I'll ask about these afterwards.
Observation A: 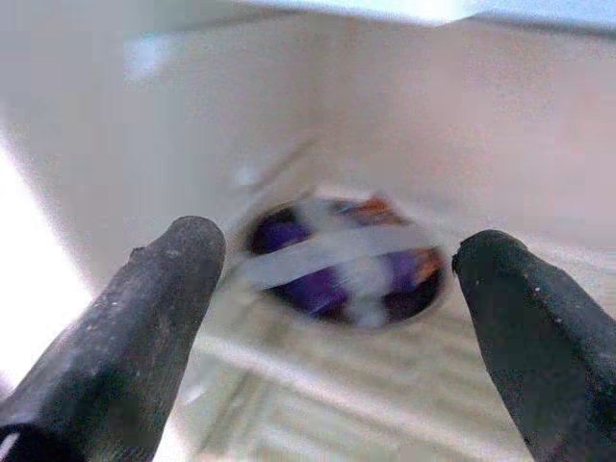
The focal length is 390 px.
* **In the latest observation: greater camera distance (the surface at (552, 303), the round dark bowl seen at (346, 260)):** the round dark bowl seen at (346, 260)
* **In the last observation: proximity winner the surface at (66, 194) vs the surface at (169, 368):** the surface at (169, 368)
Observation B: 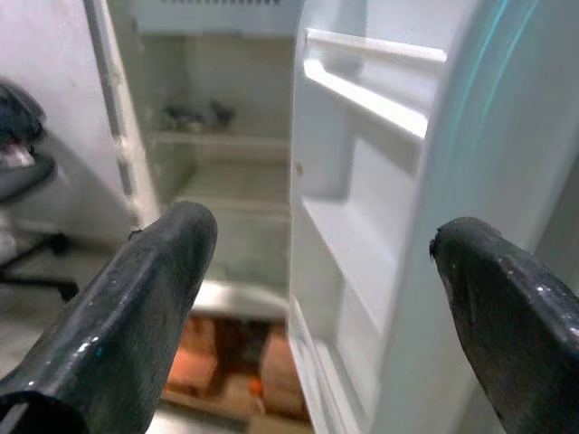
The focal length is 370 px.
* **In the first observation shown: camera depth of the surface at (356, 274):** 27 centimeters
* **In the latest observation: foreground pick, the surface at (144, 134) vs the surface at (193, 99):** the surface at (144, 134)
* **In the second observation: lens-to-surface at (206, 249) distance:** 10 centimeters
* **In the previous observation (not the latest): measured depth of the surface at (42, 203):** 15 centimeters
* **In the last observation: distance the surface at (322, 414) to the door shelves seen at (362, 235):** 32 centimeters
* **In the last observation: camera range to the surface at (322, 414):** 60 centimeters
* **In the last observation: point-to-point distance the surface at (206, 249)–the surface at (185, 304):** 2 centimeters
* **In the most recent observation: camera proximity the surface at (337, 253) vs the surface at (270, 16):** the surface at (337, 253)
